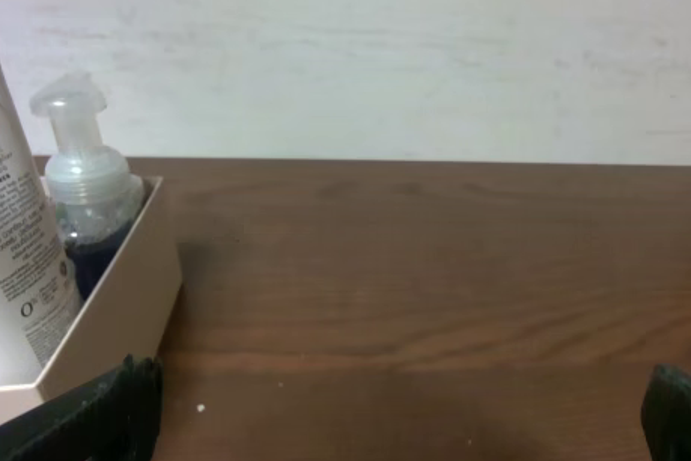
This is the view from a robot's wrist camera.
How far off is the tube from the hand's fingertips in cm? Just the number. 18
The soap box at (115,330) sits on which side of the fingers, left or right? left
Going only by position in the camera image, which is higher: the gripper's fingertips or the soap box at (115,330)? the soap box at (115,330)
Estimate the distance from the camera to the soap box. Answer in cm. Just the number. 25
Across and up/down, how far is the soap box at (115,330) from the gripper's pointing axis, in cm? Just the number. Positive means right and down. -15, 9
